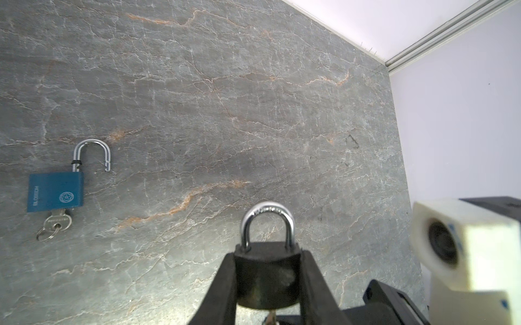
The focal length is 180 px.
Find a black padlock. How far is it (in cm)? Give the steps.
Pixel: (266, 262)
Endpoints: (233, 254), (300, 256)
Apparent size = sqrt((300 - 233)^2 + (256 - 254)^2) = 67 px
True size: about 3.1 cm
Distance = focal length * true size / apparent size = 180 * 3.1 / 67 = 8.3 cm
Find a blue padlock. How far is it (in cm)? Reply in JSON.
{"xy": [55, 188], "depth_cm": 18.4}
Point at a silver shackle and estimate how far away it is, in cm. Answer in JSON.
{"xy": [264, 207], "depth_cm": 8.4}
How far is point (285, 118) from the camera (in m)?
0.361
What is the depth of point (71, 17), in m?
0.228
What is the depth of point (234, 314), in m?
0.083
